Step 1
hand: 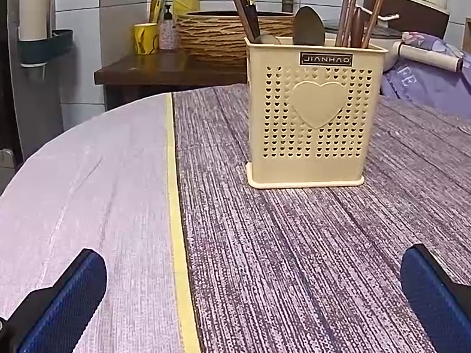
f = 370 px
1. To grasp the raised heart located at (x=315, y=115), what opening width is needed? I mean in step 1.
58 millimetres
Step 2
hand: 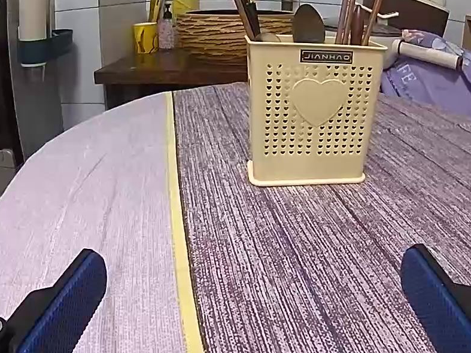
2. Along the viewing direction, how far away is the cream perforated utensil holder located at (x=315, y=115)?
369 millimetres
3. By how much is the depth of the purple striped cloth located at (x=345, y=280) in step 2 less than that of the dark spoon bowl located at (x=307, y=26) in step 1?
126 millimetres
